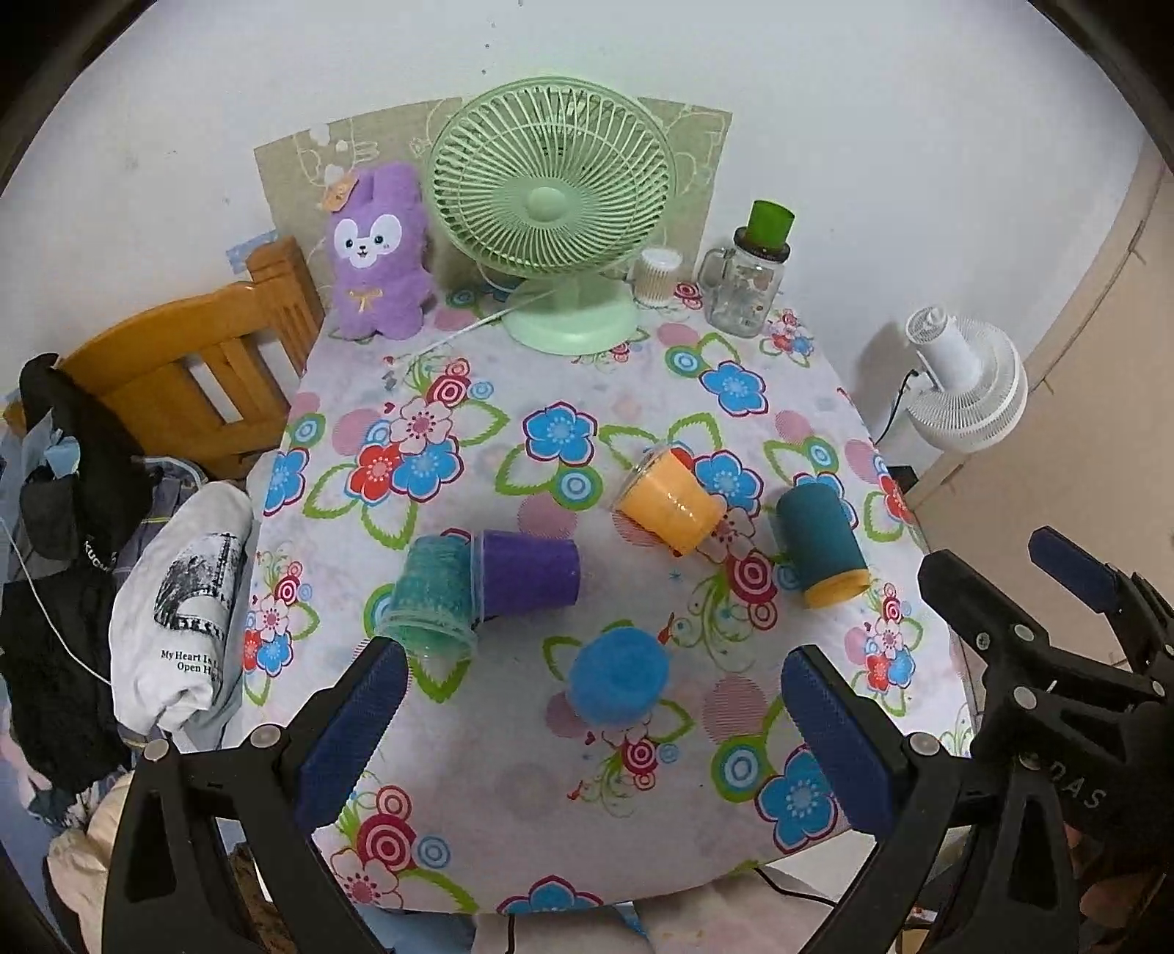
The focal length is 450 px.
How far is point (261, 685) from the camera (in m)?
0.299
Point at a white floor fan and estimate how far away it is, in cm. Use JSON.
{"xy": [961, 382], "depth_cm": 58.7}
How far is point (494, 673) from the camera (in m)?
0.334
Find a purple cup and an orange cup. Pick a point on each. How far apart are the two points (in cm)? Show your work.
Purple cup: at (527, 573), depth ≈ 31.6 cm
Orange cup: at (668, 503), depth ≈ 35.6 cm
Offset across the image ≈ 11.7 cm
Depth offset = 35.6 - 31.6 = 4.0 cm
Straight-line distance = √(offset across the image² + depth offset²) = √(11.7² + 4.0²) = 12.4 cm
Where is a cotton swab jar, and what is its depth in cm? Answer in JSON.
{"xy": [657, 276], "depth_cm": 52.9}
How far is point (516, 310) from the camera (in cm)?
51.8
